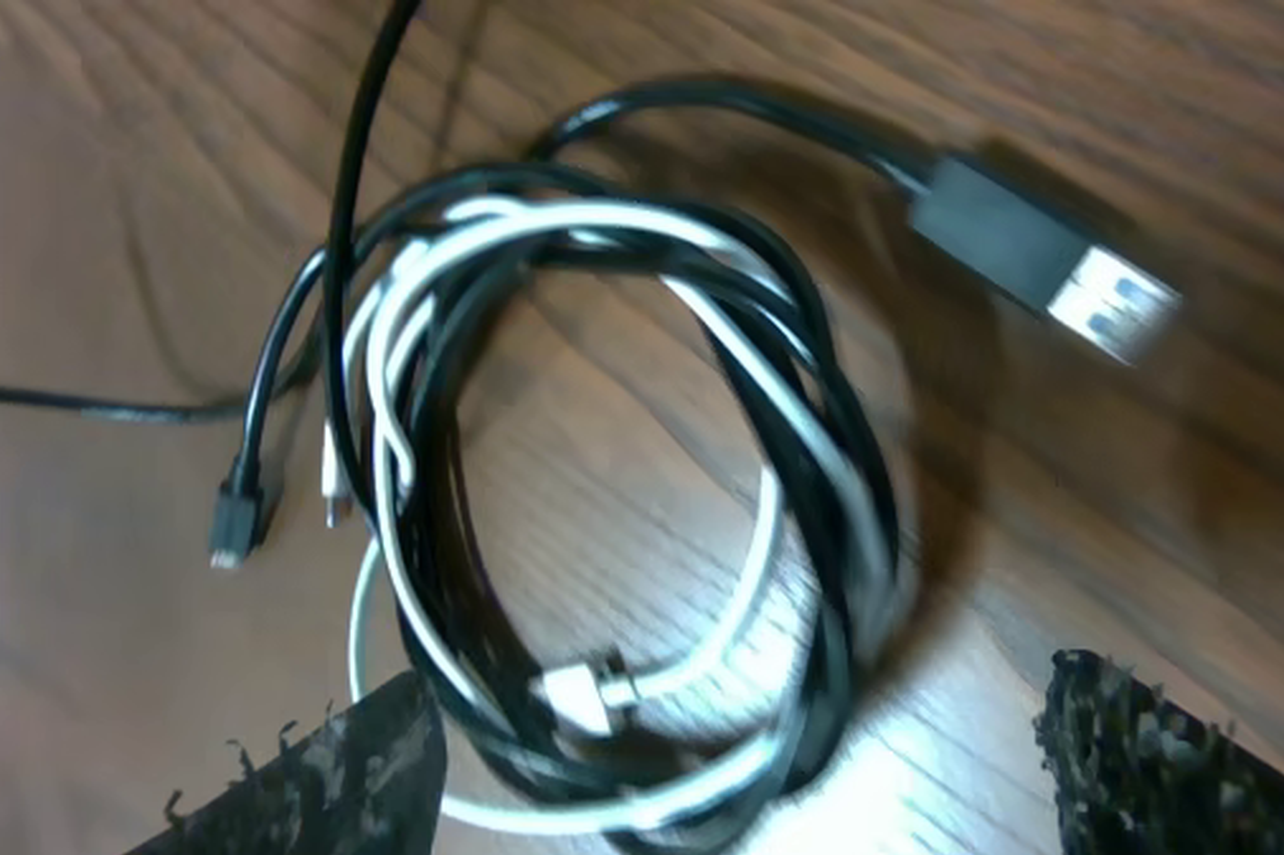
Query: I'm about to grab the black USB plug @ 1011,239. How wide is it?
Options: 2.5 cm | 1.3 cm
Result: 1.3 cm
Query: If you measured the black USB plug @ 1011,239 with a tape, what would you get along its longest side?
Options: 4.0 cm | 8.2 cm | 1.9 cm
Result: 4.0 cm
Query: The black USB plug @ 1011,239 is how far from the camera?
Options: 25.7 cm | 12.0 cm
Result: 12.0 cm
